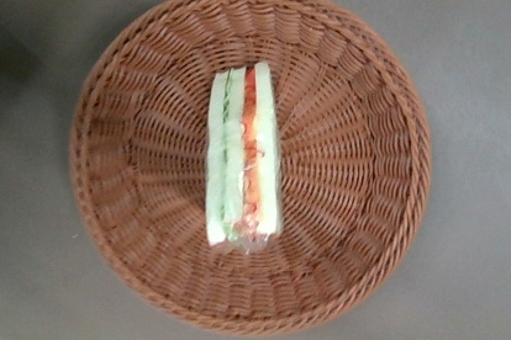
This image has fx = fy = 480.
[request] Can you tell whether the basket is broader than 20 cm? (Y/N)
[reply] Y
